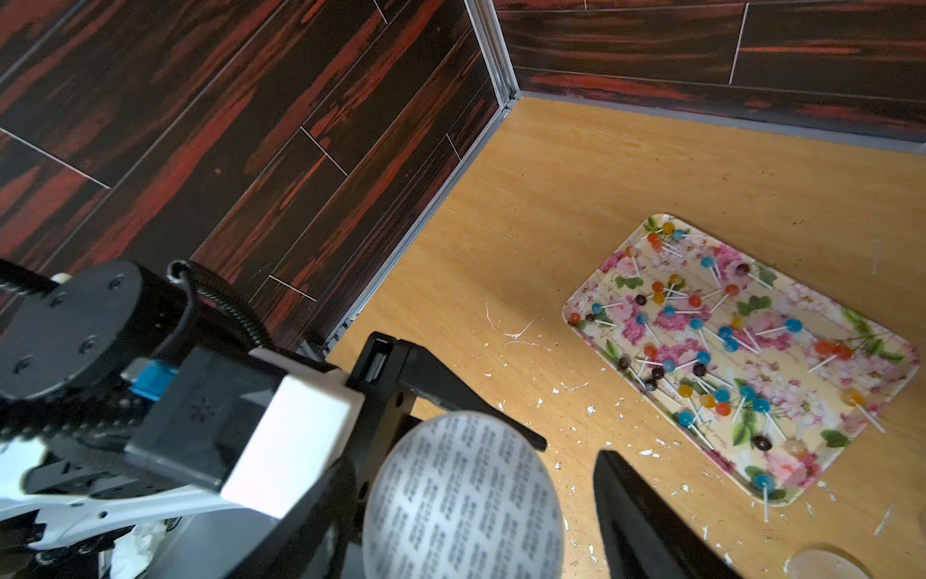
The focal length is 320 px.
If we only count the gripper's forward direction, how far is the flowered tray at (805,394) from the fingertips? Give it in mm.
199 mm
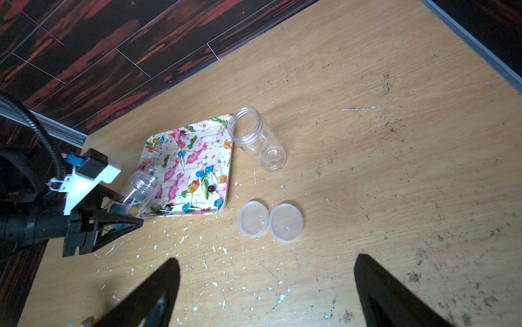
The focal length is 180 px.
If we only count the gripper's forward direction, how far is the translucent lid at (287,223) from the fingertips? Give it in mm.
158 mm
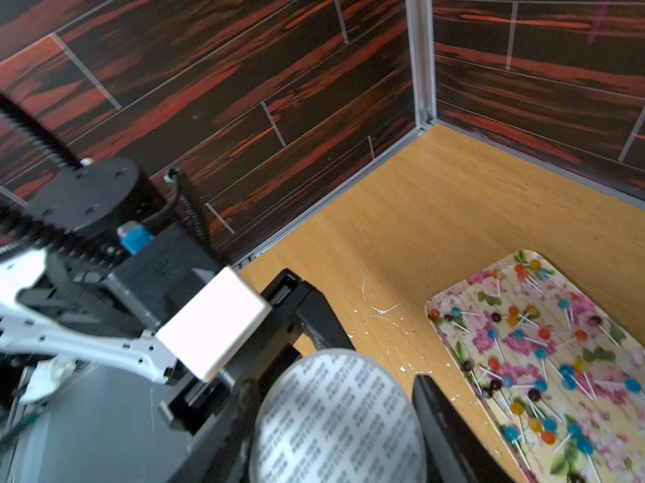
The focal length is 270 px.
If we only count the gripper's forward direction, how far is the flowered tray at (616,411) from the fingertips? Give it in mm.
147 mm
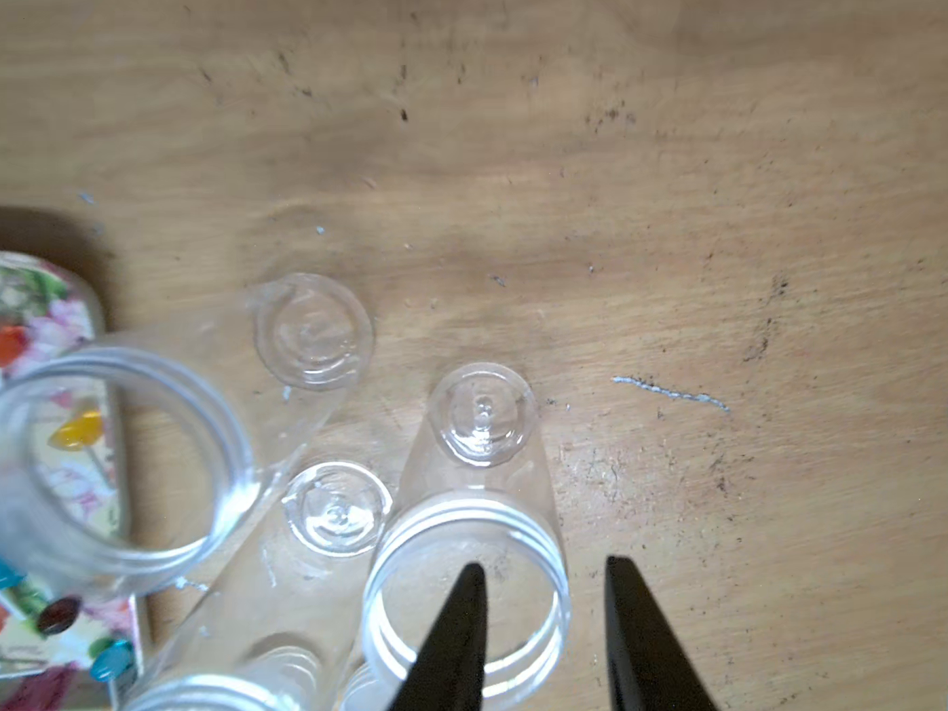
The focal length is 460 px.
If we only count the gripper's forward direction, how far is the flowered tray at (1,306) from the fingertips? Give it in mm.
110 mm
